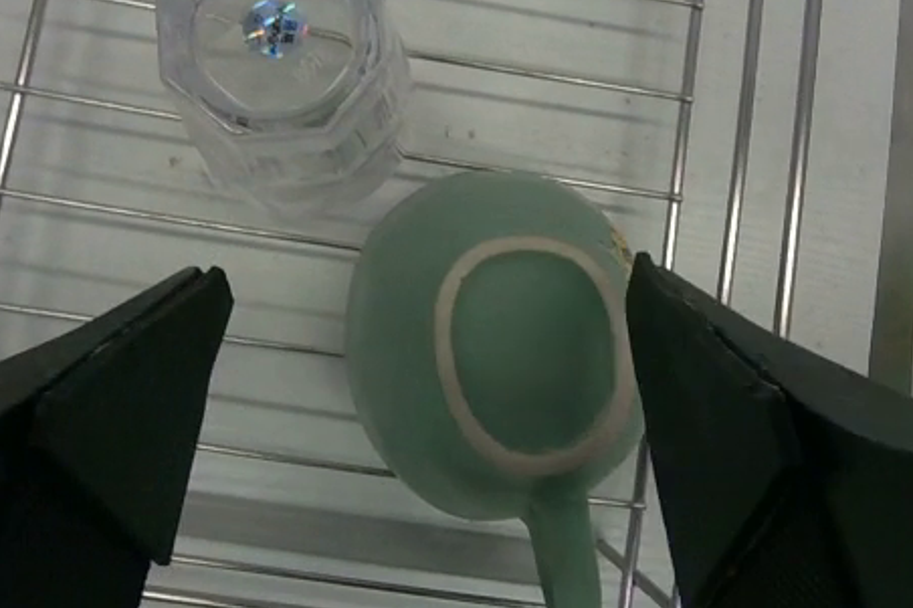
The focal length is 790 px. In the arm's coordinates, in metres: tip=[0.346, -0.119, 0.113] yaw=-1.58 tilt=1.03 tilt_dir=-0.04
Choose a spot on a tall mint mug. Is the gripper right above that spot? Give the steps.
Tall mint mug: at (485, 332)
Spot straight below the gripper: (416, 329)
Error right in the image ~ 0.013 m
Error up in the image ~ 0.000 m
Image right, in the arm's axes = (cos(yaw), sin(yaw)) = (cos(-1.58), sin(-1.58)) = (-0.009, -1.000)
Image up, in the arm's axes = (-sin(yaw), cos(yaw)) = (1.000, -0.009)
Move = error right * image right + error up * image up = 0.013 * (-0.009, -1.000) + 0.000 * (1.000, -0.009) = (0.000, -0.013) m
Target = tip + move = (0.346, -0.119) + (0.000, -0.013) = (0.346, -0.132) m
Distance to move = sqrt(0.000**2 + (-0.013)**2) = 0.013 m
Lined up (within 0.02 m)? 0.013 < 0.02, so yes
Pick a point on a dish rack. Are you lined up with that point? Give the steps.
Dish rack: at (495, 45)
Spot straight below the gripper: (416, 329)
Error right in the image ~ 0.026 m
Error up in the image ~ 0.094 m
Image right, in the arm's axes = (cos(yaw), sin(yaw)) = (cos(-1.58), sin(-1.58)) = (-0.009, -1.000)
Image up, in the arm's axes = (-sin(yaw), cos(yaw)) = (1.000, -0.009)
Move = error right * image right + error up * image up = 0.026 * (-0.009, -1.000) + 0.094 * (1.000, -0.009) = (0.094, -0.027) m
Target = tip + move = (0.346, -0.119) + (0.094, -0.027) = (0.440, -0.146) m
Distance to move = sqrt(0.094**2 + (-0.027)**2) = 0.098 m
Lined up (within 0.02 m)? 0.098 >= 0.02, so no
